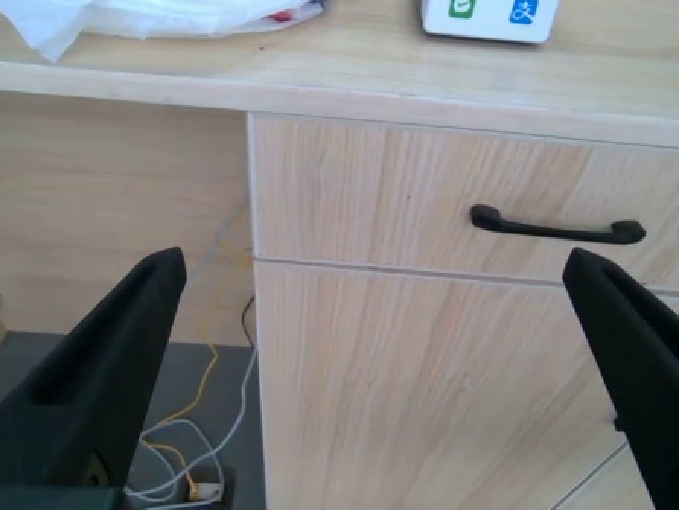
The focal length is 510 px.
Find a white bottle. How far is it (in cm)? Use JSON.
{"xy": [522, 23], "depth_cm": 36.8}
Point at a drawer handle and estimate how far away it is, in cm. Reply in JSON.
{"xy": [627, 233], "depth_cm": 35.4}
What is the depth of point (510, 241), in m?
0.38
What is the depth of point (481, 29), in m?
0.37
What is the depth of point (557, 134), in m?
0.32
